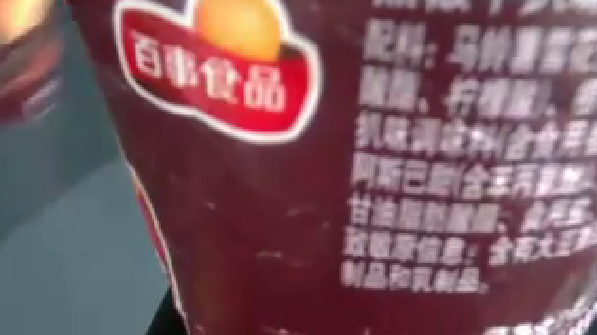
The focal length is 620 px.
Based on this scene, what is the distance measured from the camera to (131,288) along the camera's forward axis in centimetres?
34.7

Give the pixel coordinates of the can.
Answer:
(438,169)

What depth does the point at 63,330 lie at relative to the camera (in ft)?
1.036

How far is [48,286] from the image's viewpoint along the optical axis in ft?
1.102

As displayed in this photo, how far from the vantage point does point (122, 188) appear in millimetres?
412

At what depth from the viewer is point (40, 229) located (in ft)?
1.207

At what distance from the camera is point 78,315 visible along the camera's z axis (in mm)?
325

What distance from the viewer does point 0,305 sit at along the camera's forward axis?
1.049ft

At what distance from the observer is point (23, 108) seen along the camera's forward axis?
17.25 inches
